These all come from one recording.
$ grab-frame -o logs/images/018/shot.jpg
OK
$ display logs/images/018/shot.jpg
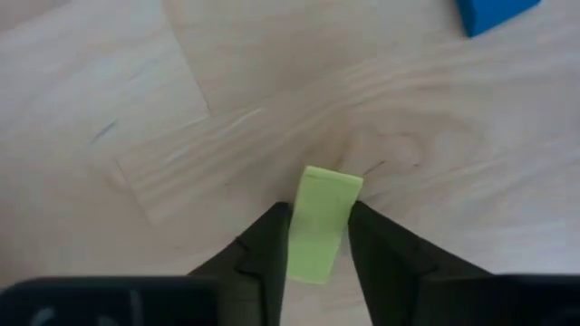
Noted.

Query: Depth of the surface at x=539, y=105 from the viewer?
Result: ~9.5 centimetres.
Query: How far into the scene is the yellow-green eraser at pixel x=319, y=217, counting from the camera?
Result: ~9.6 centimetres.
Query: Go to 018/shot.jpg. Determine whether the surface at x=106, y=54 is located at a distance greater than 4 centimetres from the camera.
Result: Yes.
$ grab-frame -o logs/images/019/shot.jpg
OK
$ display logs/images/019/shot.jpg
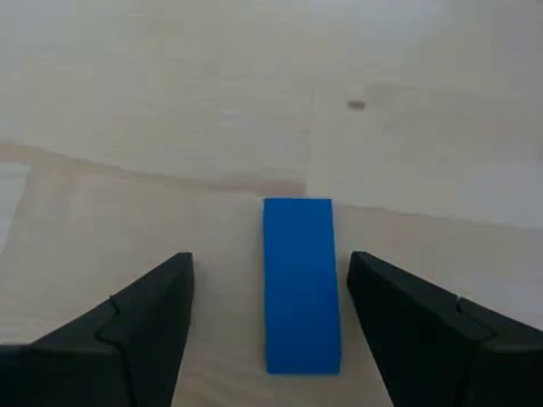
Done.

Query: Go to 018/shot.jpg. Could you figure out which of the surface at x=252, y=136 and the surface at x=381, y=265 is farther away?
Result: The surface at x=252, y=136.
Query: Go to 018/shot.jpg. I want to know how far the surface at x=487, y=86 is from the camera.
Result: ~9.3 centimetres.
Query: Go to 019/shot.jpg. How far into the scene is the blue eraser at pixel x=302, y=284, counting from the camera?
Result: ~10.2 centimetres.
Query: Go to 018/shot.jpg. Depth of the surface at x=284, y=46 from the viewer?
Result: ~9.0 centimetres.
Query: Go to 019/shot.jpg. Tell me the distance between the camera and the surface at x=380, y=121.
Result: ~12.8 centimetres.
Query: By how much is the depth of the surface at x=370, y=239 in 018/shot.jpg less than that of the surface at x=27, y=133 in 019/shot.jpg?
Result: 3.2 centimetres.
